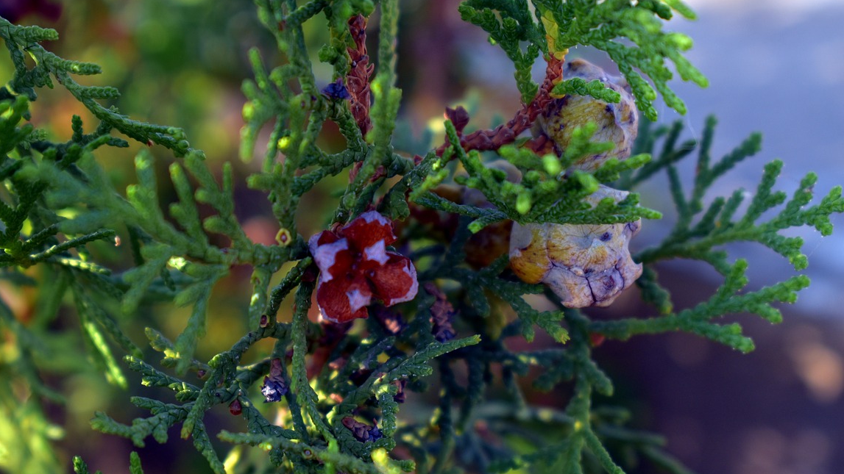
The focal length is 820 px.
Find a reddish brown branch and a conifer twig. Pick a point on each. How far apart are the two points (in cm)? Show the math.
Reddish brown branch: pixel (358, 67), depth ≈ 10.8 cm
Conifer twig: pixel (514, 122), depth ≈ 11.1 cm
Difference in the image plane ≈ 2.2 cm
Depth difference = 11.1 - 10.8 = 0.3 cm
Total distance = √(difference in the image plane² + depth difference²) = √(2.2² + 0.3²) = 2.2 cm
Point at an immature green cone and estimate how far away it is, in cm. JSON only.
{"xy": [577, 257], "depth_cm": 10.4}
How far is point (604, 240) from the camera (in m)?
0.10
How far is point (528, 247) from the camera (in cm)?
10.6
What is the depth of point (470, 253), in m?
0.12
